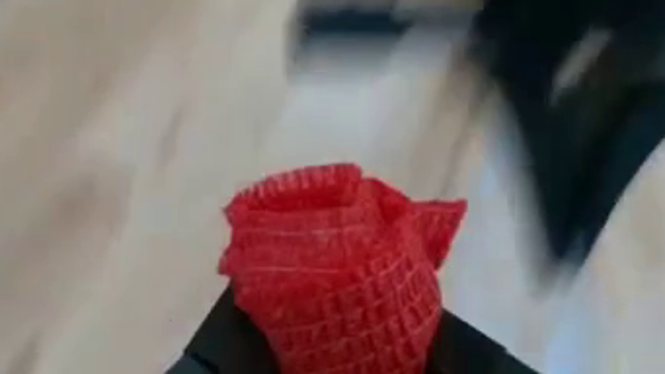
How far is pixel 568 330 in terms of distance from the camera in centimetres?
40.0

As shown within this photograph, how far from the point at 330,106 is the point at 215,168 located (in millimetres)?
99

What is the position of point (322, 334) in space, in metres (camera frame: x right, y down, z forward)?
(-0.001, 0.018, 0.077)

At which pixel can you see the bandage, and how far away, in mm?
[338, 312], 77 mm

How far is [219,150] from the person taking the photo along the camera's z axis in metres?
0.353

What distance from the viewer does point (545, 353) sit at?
0.383 metres

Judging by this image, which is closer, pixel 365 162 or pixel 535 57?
pixel 535 57

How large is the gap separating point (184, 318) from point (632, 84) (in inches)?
8.15

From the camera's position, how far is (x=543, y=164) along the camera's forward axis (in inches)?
8.37

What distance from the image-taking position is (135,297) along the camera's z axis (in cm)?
28.8

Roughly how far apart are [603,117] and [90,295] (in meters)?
0.219

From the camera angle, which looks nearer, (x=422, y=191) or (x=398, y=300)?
(x=398, y=300)

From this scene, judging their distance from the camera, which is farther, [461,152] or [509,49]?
[461,152]

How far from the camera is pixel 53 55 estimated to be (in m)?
0.336

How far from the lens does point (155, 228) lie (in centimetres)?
31.1

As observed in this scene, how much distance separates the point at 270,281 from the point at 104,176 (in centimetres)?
25.7

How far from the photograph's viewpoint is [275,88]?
0.397 metres

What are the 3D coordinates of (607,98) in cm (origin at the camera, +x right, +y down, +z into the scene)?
(8.2, -2.7, 20.1)
